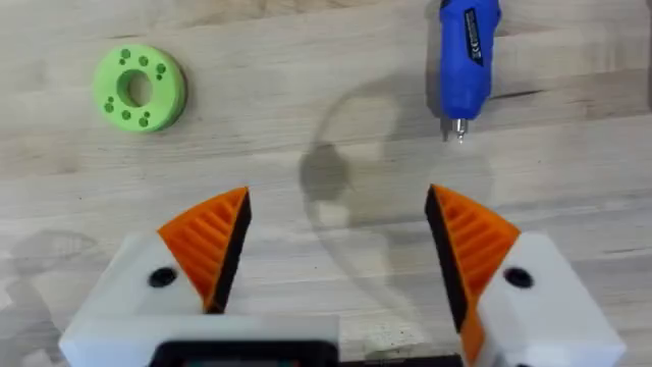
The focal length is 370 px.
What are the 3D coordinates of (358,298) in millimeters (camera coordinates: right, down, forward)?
(30, 133, 414)

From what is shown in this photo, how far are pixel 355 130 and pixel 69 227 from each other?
340 mm

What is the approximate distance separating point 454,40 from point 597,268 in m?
0.28

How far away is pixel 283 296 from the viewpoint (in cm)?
41.9

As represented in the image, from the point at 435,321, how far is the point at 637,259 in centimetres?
21.9

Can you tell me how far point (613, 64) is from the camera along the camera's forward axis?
36.6 centimetres

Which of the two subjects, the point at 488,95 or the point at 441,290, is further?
the point at 441,290

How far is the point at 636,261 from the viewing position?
390mm

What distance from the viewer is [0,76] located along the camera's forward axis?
15.92 inches

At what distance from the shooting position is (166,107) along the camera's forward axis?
0.38 meters

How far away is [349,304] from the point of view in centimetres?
41.5

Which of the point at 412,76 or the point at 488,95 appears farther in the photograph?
the point at 412,76

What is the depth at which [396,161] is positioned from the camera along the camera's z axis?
15.39 inches

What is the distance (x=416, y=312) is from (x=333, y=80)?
0.877ft

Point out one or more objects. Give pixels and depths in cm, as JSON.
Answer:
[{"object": "blue screwdriver", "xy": [469, 56], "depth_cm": 33.1}]

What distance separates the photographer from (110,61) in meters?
0.37

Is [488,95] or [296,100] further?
[296,100]

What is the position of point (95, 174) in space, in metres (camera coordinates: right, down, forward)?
(-0.261, -0.004, 0.412)
